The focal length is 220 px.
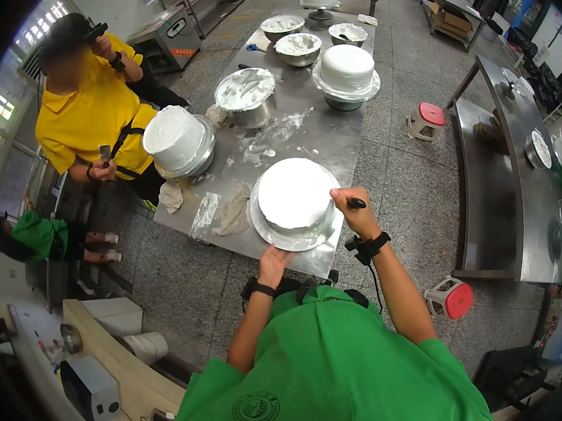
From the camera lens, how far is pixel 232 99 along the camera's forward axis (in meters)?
0.699

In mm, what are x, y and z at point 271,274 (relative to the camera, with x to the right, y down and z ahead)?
(-28, 175, 575)

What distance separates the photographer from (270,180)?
576 mm

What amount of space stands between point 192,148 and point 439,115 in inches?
68.91

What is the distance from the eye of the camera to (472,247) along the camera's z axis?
1082mm

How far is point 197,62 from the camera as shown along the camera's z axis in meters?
2.013

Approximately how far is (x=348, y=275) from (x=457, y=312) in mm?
869

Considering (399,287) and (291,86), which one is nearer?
(399,287)

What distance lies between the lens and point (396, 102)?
1.575m

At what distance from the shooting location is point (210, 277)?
58.30 inches

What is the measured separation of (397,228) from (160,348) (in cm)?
201.3

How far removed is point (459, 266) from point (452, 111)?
1404 millimetres

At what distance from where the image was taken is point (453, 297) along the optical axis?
0.961 m

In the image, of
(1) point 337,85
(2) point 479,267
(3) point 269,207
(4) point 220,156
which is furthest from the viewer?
(2) point 479,267

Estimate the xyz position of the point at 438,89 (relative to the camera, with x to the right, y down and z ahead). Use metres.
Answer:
(1.576, -1.267, 1.529)

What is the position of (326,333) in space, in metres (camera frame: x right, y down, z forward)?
(0.076, 0.213, 0.326)

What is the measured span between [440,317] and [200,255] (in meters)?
1.849

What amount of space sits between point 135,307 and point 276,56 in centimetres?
212.9

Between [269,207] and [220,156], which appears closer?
[269,207]

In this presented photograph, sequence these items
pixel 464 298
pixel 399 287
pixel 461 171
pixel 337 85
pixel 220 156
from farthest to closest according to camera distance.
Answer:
pixel 461 171 > pixel 464 298 > pixel 220 156 > pixel 337 85 > pixel 399 287

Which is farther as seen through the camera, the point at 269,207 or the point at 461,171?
the point at 461,171

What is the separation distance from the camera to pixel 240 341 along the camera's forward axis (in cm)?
42.8

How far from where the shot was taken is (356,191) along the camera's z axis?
39.4cm
